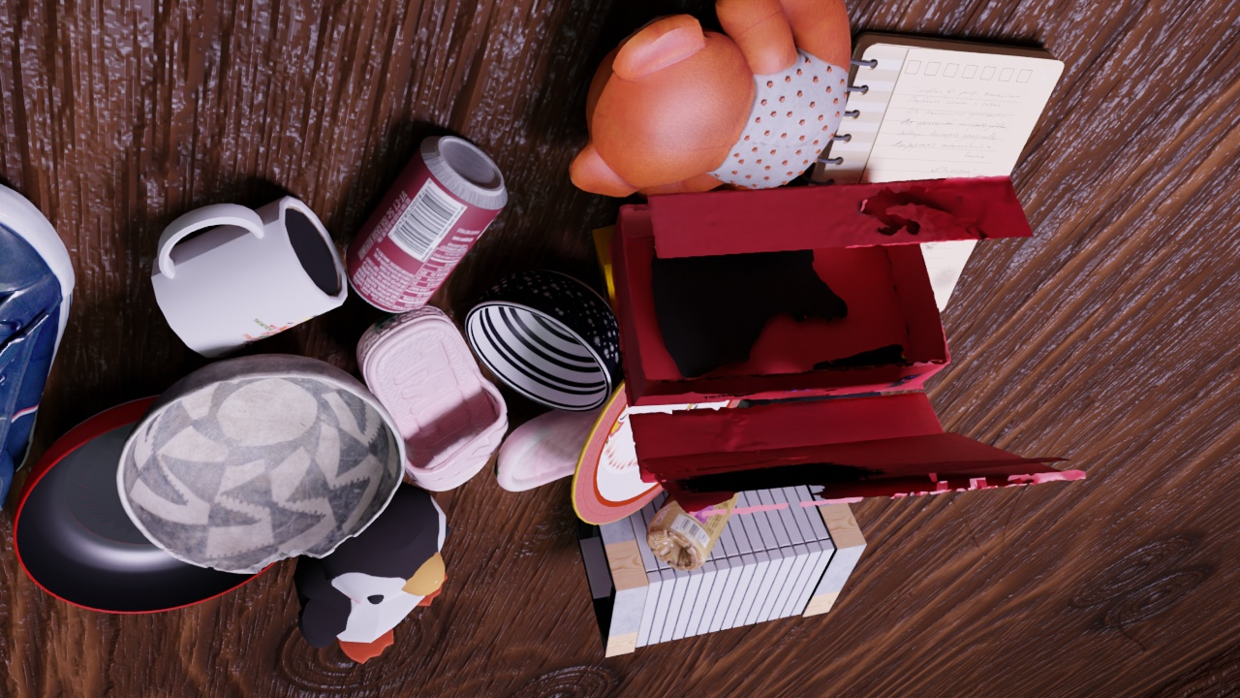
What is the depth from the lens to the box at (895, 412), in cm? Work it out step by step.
Opposite edges: (637, 467), (1080, 470)
Real size parallel to the image plane ≈ 27.2 cm
Size in pixels = √((1080 - 637)² + (470 - 467)²) = 443 px
Focal length ≈ 890 px
Depth = focal length × real size / size in pixels = 890 × 27.2 / 443 = 54.6 cm
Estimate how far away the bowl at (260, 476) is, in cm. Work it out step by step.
Opposite edges: (118, 463), (404, 463)
Real size parallel to the image plane ≈ 19.9 cm
Size in pixels = 404 - 118 = 286 px
Depth = focal length × real size / size in pixels = 890 × 19.9 / 286 = 61.9 cm
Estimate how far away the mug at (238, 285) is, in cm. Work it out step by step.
Opposite edges: (158, 304), (329, 235)
Real size parallel to the image plane ≈ 11.5 cm
Size in pixels = √((329 - 158)² + (304 - 235)²) = 184 px
Depth = focal length × real size / size in pixels = 890 × 11.5 / 184 = 55.6 cm
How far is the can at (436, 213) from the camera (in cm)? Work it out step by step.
Opposite edges: (479, 148), (370, 305)
Real size parallel to the image plane ≈ 12.4 cm
Size in pixels = √((479 - 370)² + (305 - 148)²) = 191 px
Depth = focal length × real size / size in pixels = 890 × 12.4 / 191 = 57.8 cm
